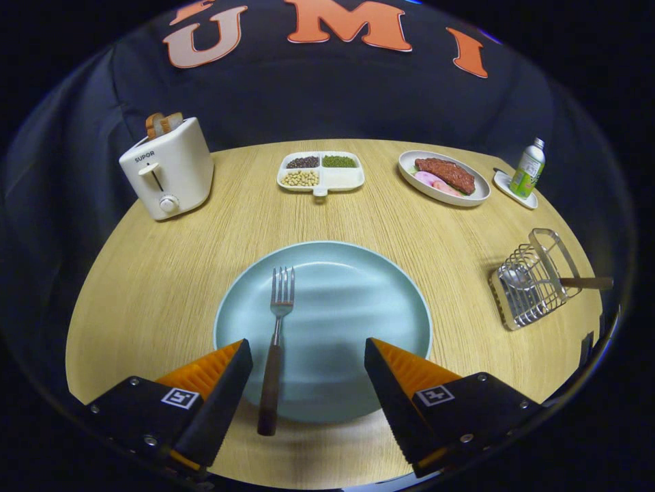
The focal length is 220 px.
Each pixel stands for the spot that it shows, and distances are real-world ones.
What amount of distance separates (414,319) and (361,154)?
434mm

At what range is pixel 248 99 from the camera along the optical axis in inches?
19.76

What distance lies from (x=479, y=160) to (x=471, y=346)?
0.63 meters

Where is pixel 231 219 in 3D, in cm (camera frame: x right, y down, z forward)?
(-14.8, -5.0, 32.4)

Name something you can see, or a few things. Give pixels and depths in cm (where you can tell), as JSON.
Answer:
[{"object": "fork", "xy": [275, 350], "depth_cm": 16.4}, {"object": "tabletop", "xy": [152, 287], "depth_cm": 23.2}, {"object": "wire cutlery holder", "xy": [531, 283]}, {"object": "light blue plate", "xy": [357, 308], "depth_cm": 21.6}]

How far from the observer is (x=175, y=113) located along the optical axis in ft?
0.89

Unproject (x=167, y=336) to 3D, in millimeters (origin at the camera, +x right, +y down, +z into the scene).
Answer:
(-180, 117, 186)

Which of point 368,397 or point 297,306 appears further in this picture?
point 297,306

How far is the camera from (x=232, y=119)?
1.808ft

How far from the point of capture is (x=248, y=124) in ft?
1.88

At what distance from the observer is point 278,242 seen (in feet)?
0.94

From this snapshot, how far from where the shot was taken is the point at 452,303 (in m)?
0.22

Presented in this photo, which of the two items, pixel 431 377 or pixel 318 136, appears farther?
pixel 318 136

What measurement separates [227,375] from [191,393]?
0.103 feet

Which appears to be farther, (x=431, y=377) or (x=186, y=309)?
(x=186, y=309)

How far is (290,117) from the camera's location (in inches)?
22.50

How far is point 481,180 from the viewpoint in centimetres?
37.3

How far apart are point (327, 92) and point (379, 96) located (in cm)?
15.7
